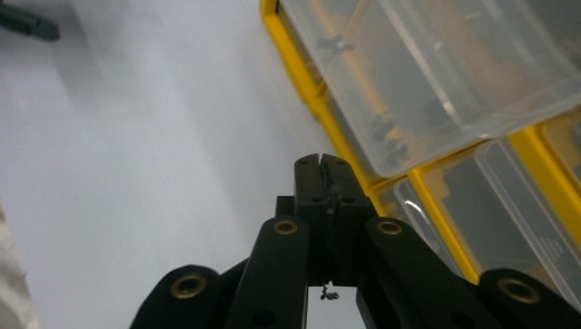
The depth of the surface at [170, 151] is 12.9 inches.
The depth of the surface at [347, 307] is 12.3 inches.
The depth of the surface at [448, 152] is 7.6 inches.
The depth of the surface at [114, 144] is 12.7 inches.
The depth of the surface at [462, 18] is 6.0 inches.
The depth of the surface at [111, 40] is 13.9 inches.
